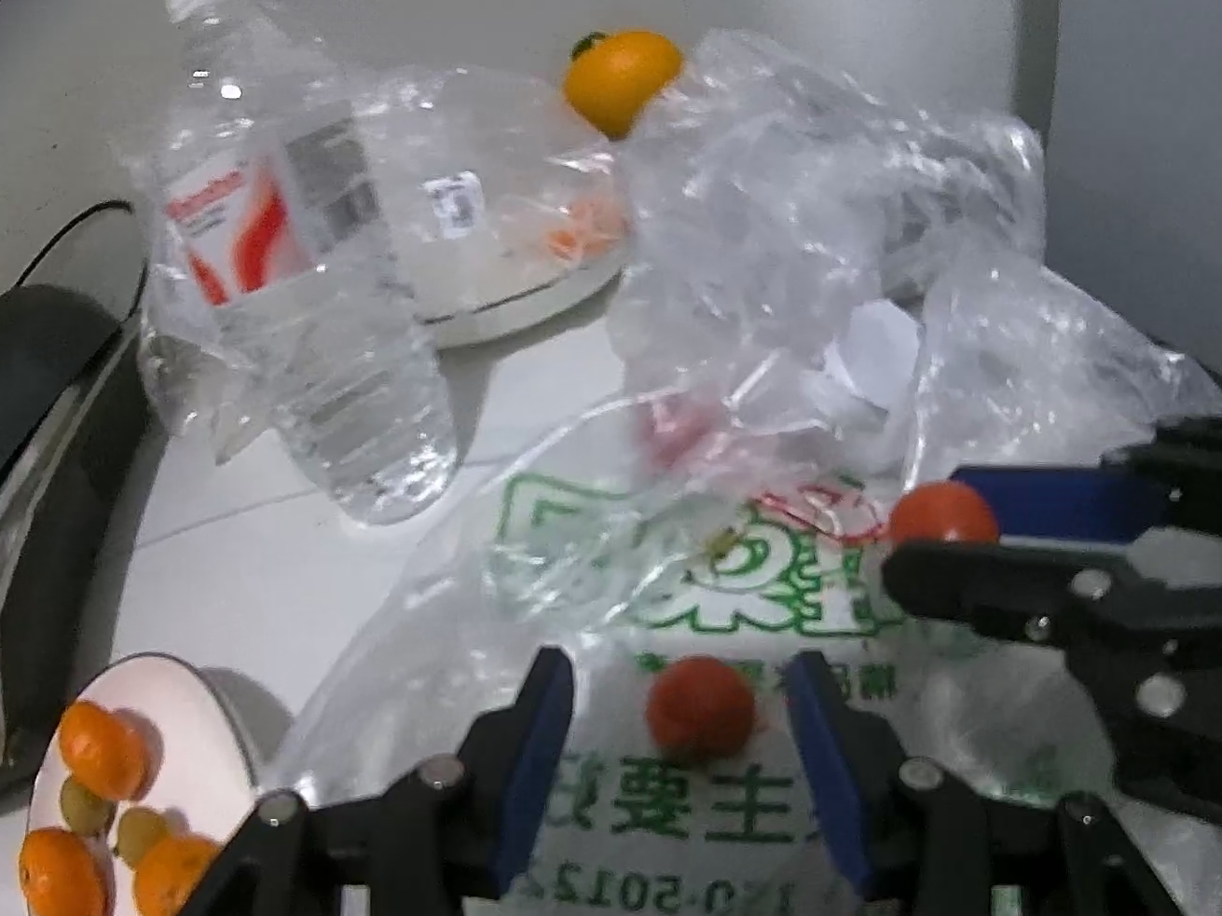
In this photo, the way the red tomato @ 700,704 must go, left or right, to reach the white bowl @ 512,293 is left.
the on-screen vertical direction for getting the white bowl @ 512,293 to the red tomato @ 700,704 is down
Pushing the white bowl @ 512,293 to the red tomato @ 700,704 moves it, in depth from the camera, closer
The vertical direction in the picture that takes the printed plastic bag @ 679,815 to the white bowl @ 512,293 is up.
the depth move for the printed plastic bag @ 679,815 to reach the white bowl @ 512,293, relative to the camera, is farther
